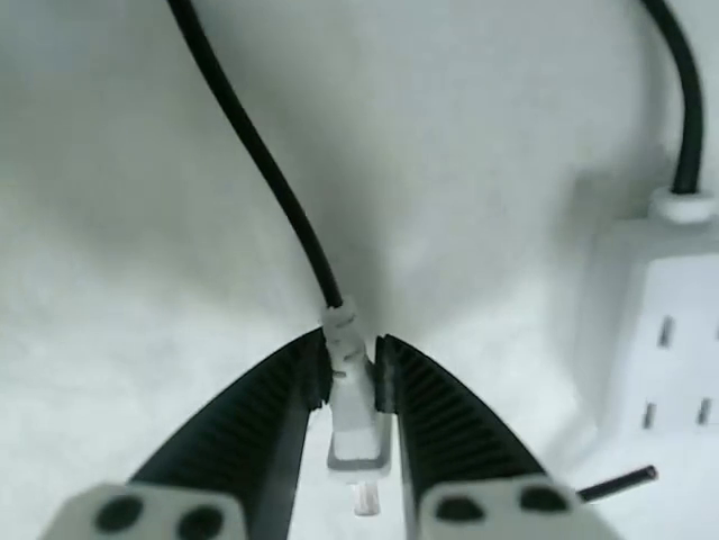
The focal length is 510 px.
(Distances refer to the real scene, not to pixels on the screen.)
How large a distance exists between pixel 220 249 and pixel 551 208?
0.265ft

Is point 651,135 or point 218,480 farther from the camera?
point 651,135

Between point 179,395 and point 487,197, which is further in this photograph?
point 179,395

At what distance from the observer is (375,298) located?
0.134 meters

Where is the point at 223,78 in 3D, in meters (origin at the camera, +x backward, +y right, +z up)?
(-0.108, -0.028, 0.039)

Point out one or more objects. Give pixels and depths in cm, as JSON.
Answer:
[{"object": "white two-prong plug", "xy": [357, 423], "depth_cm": 12.6}, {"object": "table", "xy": [114, 224], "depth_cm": 12.2}, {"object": "white outlet socket", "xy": [662, 327], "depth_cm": 11.6}]

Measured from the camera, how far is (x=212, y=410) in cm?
9.9

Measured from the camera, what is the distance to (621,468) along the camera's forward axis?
0.165 meters

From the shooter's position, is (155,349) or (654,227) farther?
(155,349)

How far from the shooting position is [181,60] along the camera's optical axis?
10.7 centimetres

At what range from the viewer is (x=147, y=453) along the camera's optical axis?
0.508 ft

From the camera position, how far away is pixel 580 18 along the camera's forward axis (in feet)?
0.350

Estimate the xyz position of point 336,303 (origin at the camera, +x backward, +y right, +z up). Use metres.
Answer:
(-0.124, -0.004, -0.010)

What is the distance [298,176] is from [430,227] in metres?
0.035

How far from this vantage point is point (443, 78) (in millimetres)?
110

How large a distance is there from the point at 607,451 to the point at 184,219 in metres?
0.145

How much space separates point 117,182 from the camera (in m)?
0.117

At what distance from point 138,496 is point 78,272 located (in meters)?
0.072
